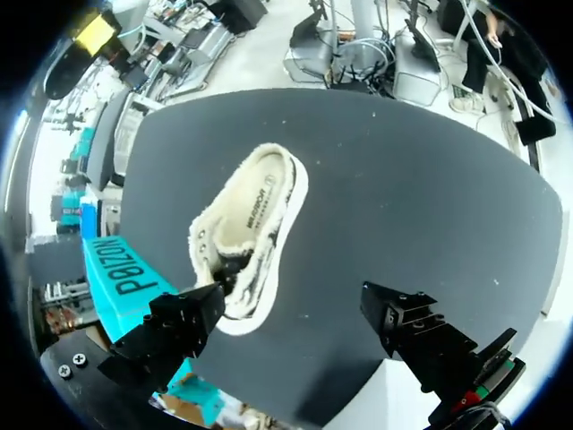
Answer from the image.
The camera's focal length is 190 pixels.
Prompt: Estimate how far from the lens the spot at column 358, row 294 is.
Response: 21.4 cm

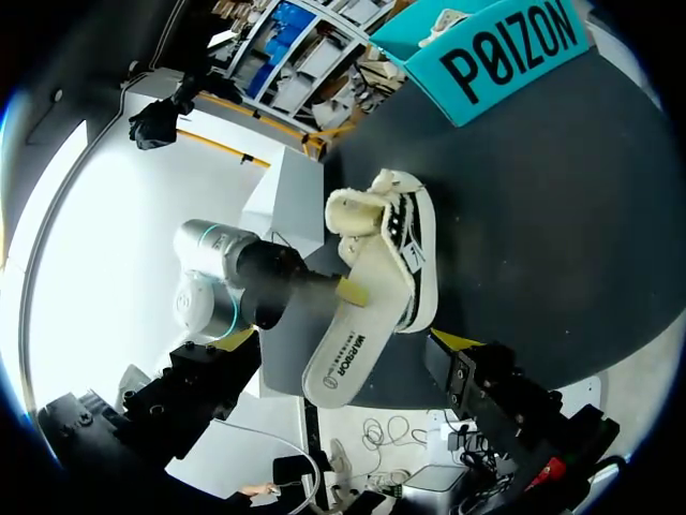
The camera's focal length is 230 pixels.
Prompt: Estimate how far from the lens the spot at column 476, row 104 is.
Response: 25.9 cm

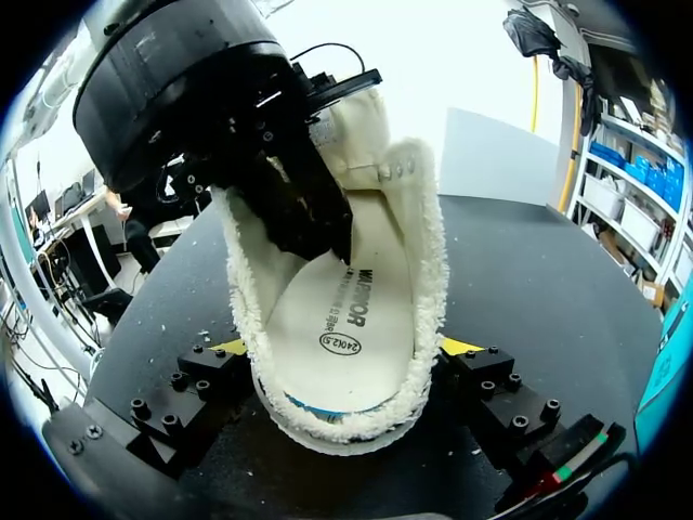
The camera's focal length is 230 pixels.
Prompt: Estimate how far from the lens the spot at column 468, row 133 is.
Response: 27.2 cm

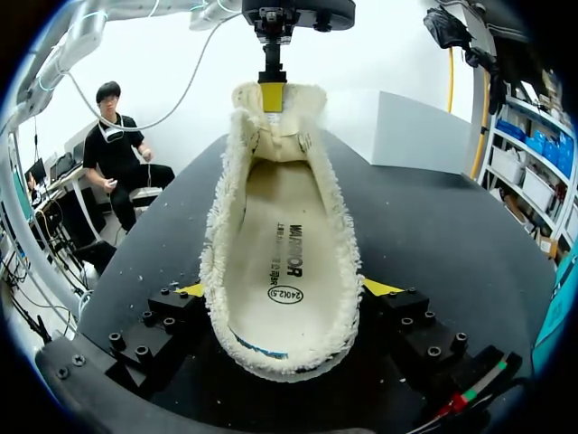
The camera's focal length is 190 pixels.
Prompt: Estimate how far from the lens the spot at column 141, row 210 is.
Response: 148.4 cm

